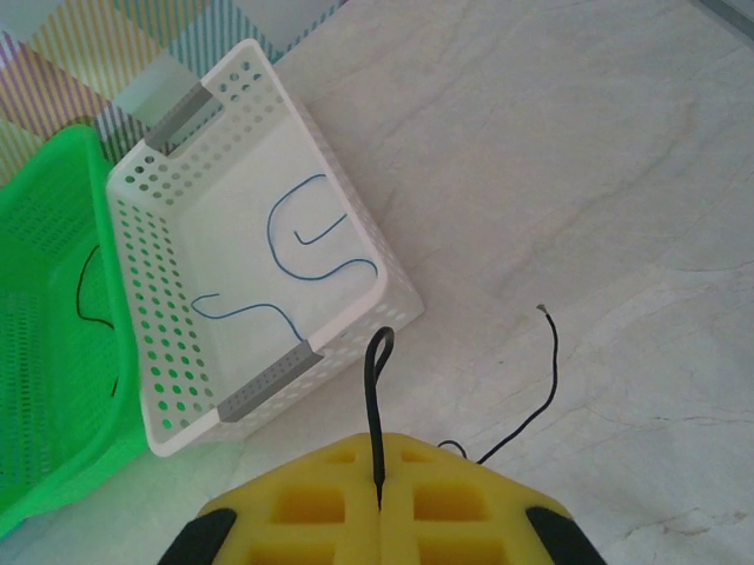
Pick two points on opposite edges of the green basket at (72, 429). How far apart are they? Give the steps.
Real size ≈ 37.2 cm
Edges: (73, 126), (73, 500)
Size in the image = 500 - 126 = 374 px
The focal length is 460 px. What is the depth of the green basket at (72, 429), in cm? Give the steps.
Depth = focal length · real size / size in the image = 460 · 37.2 / 374 = 45.8 cm
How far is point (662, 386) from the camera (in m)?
0.255
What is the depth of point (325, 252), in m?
0.394
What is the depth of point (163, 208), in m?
0.492
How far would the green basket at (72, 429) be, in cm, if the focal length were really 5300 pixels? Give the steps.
Depth = focal length · real size / size in the image = 5300 · 37.2 / 374 = 527.2 cm
